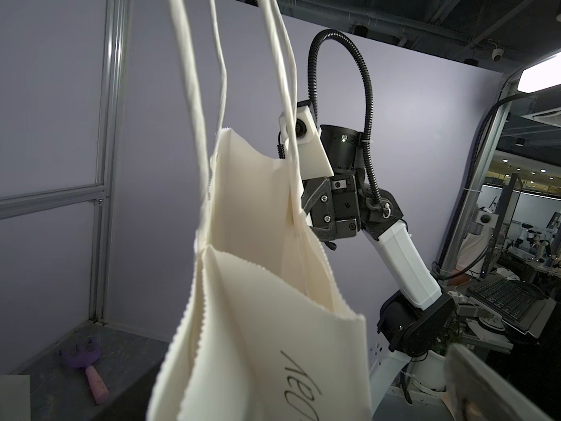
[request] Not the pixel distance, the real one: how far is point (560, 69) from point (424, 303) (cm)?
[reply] 48.4cm
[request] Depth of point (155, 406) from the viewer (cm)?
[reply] 5.7cm
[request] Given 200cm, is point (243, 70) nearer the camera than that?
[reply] Yes
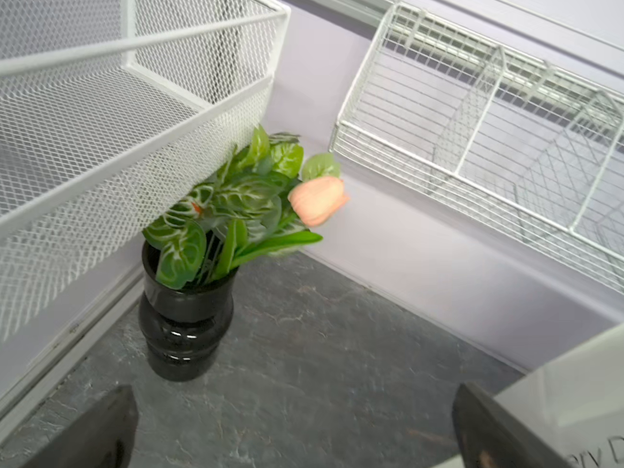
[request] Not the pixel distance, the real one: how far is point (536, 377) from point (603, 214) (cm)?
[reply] 21.3cm
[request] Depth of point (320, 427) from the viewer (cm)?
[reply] 41.6cm
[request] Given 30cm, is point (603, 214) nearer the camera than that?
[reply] No
